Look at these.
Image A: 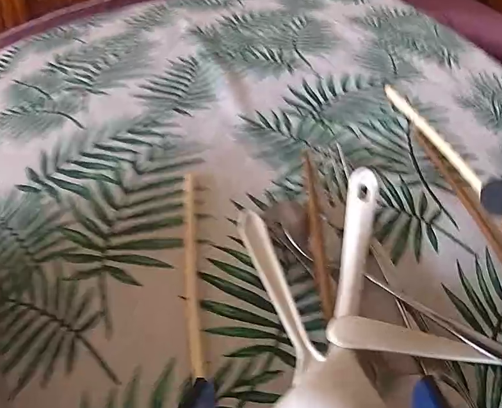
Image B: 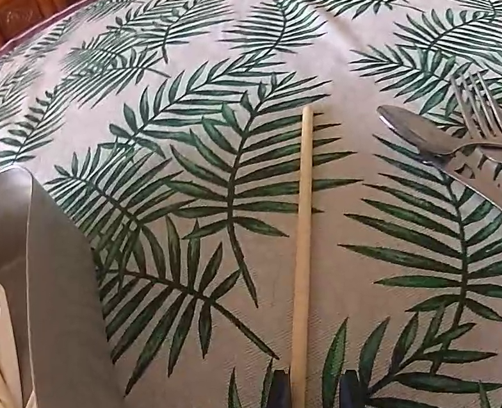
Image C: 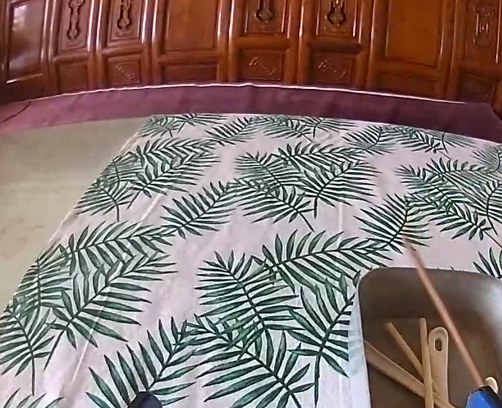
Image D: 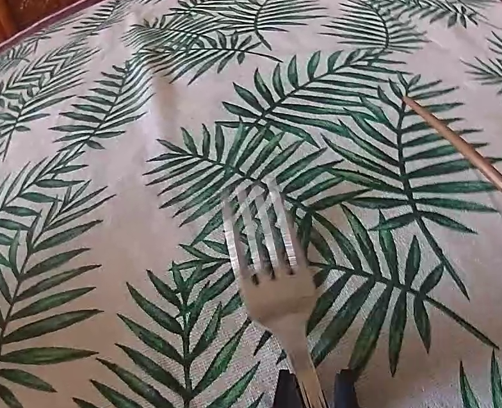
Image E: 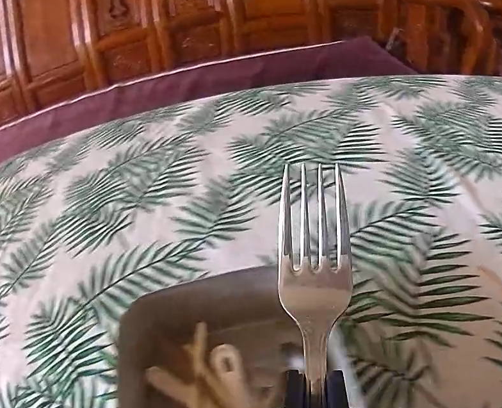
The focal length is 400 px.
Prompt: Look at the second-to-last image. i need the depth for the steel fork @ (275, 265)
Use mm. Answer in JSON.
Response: {"estimate_mm": 148}

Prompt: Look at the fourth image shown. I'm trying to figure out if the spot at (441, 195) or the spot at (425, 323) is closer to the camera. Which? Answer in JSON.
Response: {"estimate": "spot at (425, 323)"}

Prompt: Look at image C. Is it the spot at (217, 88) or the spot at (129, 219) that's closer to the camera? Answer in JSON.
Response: {"estimate": "spot at (129, 219)"}

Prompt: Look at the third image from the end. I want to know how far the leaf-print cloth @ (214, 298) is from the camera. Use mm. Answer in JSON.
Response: {"estimate_mm": 311}

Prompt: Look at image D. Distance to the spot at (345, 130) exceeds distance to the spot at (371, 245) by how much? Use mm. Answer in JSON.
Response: {"estimate_mm": 45}

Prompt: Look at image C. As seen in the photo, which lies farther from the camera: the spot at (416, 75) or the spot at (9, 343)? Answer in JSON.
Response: {"estimate": "spot at (416, 75)"}

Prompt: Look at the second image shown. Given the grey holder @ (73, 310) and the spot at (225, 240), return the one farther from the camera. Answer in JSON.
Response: {"estimate": "spot at (225, 240)"}

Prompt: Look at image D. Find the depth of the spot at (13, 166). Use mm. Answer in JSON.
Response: {"estimate_mm": 239}

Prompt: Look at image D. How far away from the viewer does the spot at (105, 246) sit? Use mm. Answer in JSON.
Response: {"estimate_mm": 175}

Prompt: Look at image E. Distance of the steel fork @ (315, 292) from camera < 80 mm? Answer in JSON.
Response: {"estimate": false}

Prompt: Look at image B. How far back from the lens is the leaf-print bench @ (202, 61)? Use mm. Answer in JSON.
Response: {"estimate_mm": 273}

